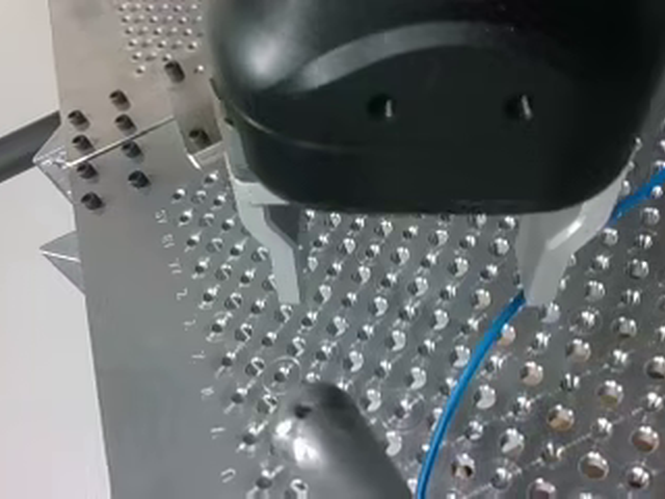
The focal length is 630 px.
Q: By what amount is point [158, 306] deeper than point [269, 425]? Report lengths in mm. A rough figure will do.
A: 56
Q: By what amount is point [206, 369] deeper than point [543, 454]? Report lengths in mm. A rough figure will do.
A: 67
Q: By what amount is point [73, 412] deeper than point [495, 466]? Report lengths in mm. A rough figure will do.
A: 106
Q: 100mm: is point [194, 258] farther than that from the camera? Write 1 for yes and 0 for no.
A: 1
Q: What's the 3D distance point [73, 412] to point [194, 258]? Report lengths in mm. A rough figure will do.
A: 98
Q: Roughly how far is point [206, 369] from point [543, 454] in the actual scene? Report lengths in mm. A rough figure will do.
A: 147
Q: In the actual world, point [269, 425] is how far from point [495, 466]? Report lengths in mm. A rough figure will do.
A: 92
